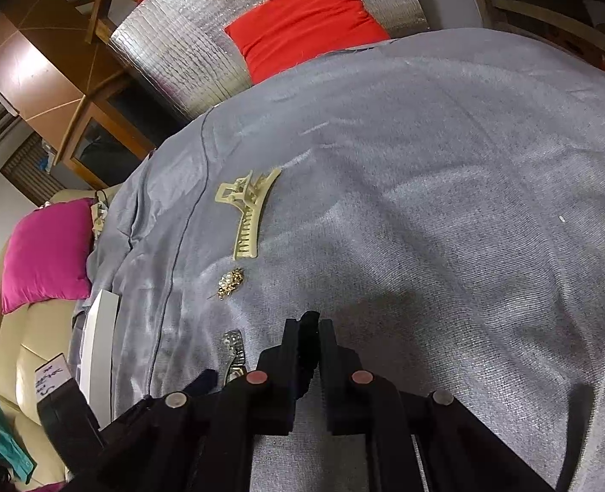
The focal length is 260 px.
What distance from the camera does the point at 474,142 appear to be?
18.3 cm

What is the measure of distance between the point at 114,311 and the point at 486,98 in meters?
0.651

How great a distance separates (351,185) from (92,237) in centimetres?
81.4

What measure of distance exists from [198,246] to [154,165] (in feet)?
1.338

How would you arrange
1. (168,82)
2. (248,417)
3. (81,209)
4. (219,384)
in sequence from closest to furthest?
(248,417) → (219,384) → (81,209) → (168,82)

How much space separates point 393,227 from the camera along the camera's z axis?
0.181m

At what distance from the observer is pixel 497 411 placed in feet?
0.268

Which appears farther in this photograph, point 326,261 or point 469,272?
point 326,261

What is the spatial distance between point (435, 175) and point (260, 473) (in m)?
0.264

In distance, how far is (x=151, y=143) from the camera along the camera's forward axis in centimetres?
82.3

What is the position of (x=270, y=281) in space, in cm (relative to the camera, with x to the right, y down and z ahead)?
(-2.8, 3.1, 22.6)

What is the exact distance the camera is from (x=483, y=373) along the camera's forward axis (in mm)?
95

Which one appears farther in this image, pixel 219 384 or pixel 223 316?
pixel 223 316

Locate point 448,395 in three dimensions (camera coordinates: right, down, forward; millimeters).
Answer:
(46, 46, 63)

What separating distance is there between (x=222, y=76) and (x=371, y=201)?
0.917m

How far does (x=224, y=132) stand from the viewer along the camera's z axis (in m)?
0.513

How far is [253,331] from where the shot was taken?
207 millimetres

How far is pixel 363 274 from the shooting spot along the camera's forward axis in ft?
0.582

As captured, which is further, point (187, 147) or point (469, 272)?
point (187, 147)

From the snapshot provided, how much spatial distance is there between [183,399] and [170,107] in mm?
1126

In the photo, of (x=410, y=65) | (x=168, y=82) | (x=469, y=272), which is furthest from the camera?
(x=168, y=82)

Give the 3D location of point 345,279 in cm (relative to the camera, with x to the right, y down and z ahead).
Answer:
(3.1, 2.4, 18.4)

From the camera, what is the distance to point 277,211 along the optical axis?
10.89 inches
